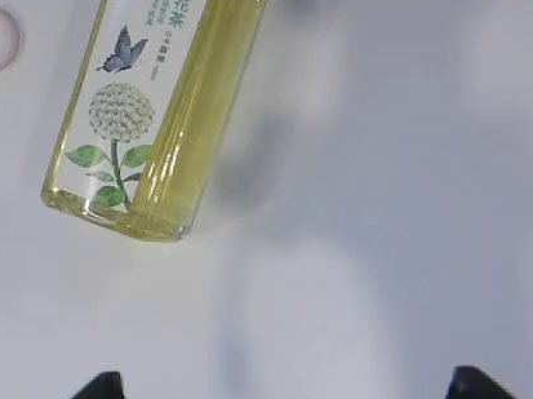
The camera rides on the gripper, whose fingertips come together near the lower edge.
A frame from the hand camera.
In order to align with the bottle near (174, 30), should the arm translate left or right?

left

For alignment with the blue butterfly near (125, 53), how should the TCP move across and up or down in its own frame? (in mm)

62 mm to the left and 40 mm up

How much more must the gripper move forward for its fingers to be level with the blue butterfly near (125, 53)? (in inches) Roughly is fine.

~7 in

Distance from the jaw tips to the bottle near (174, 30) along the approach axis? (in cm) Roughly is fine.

~18 cm

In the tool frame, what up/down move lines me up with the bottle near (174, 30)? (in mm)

49 mm up

